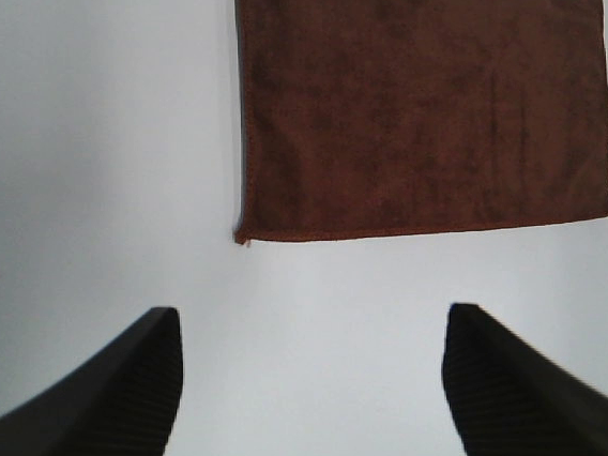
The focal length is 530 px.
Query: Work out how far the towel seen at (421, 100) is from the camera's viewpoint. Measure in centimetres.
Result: 31.8 cm
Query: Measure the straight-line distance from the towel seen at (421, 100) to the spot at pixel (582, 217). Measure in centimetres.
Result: 18.7 cm
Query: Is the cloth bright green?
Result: No, it's dark brown.
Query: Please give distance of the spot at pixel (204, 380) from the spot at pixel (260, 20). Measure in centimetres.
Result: 17.5 cm
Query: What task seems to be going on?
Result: Probably handling or folding a cloth.
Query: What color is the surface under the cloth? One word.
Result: White
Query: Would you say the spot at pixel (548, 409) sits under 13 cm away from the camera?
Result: yep
